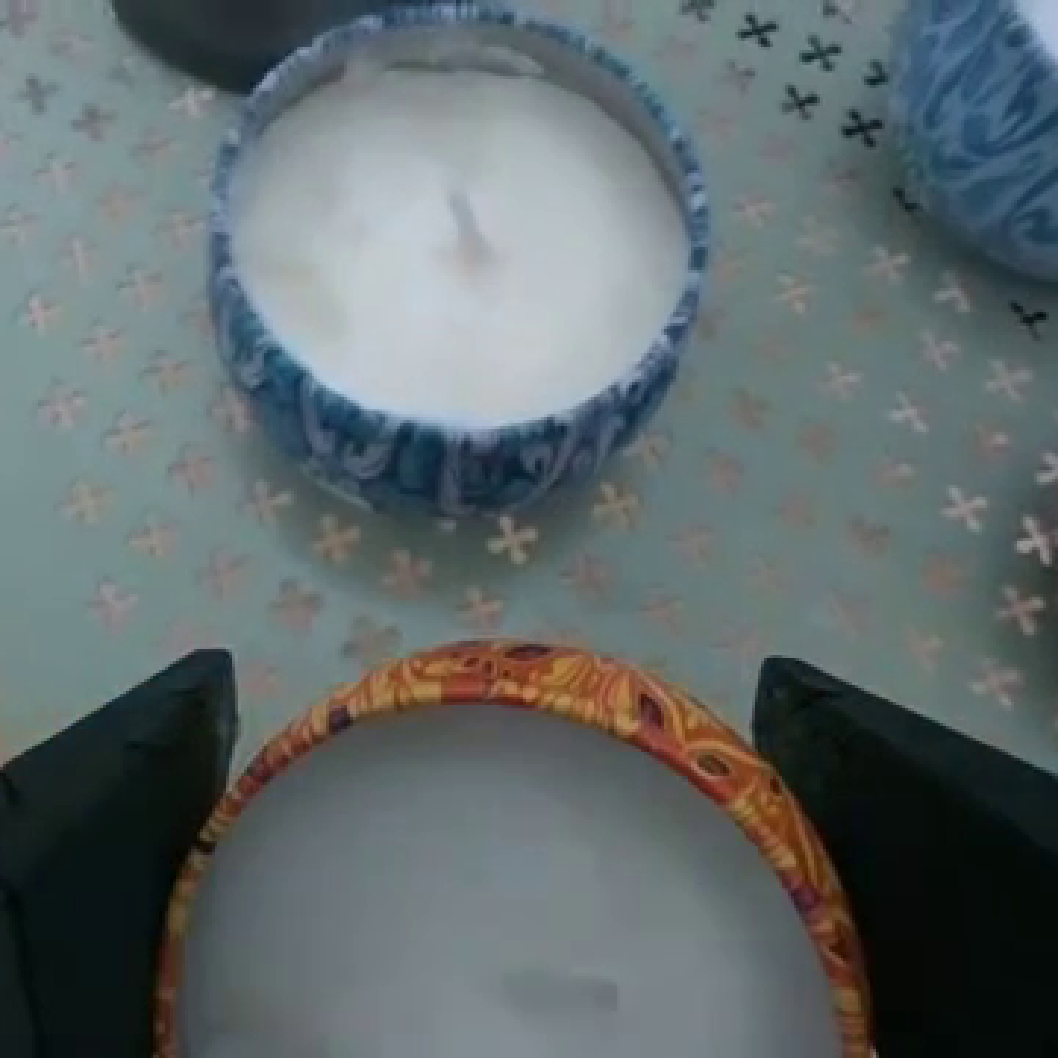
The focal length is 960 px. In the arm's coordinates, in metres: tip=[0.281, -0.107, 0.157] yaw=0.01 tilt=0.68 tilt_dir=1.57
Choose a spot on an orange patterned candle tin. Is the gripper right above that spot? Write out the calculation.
Orange patterned candle tin: pixel (509, 856)
Spot straight below the gripper: (496, 694)
Error right in the image ≈ -0.002 m
Error up in the image ≈ -0.018 m
Image right, in the arm's axes = (cos(yaw), sin(yaw)) = (cos(0.01), sin(0.01)) = (1.000, 0.010)
Image up, in the arm's axes = (-sin(yaw), cos(yaw)) = (-0.010, 1.000)
Move = error right × image right + error up × image up = -0.002 × (1.000, 0.010) + (-0.018) × (-0.010, 1.000) = (-0.002, -0.018) m
Goal = tip + move = (0.281, -0.107) + (-0.002, -0.018) = (0.279, -0.125) m
Length of the move = √((-0.002)² + (-0.018)²) = 0.018 m
Lined up (within 0.02 m)? 0.018 < 0.02, so yes
